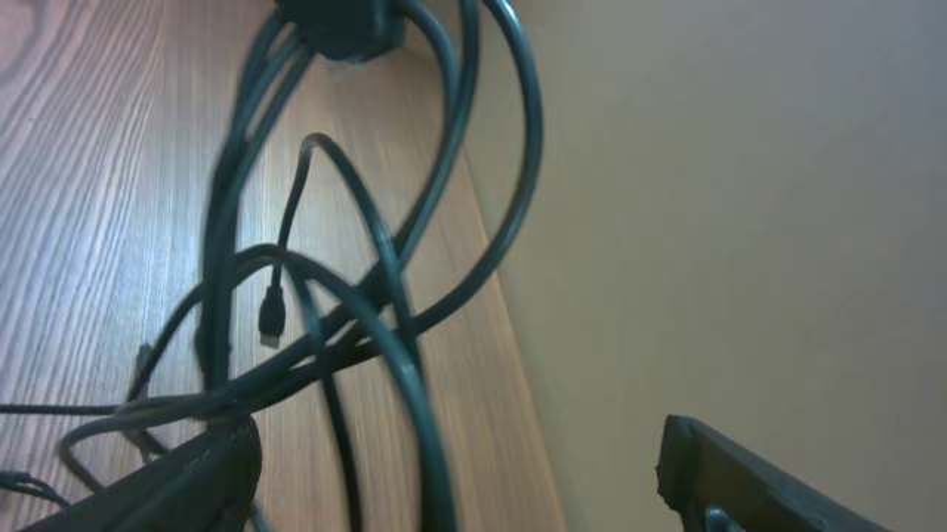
Operator: Must the jaws be moved left so they line up with the small plug located at <271, 337>? (Y/N)
Robot: Y
Operator: how far forward must the claw go to be level with the small plug located at <271, 337>
Report lengths in cm. A rough figure will do.
Robot: 34 cm
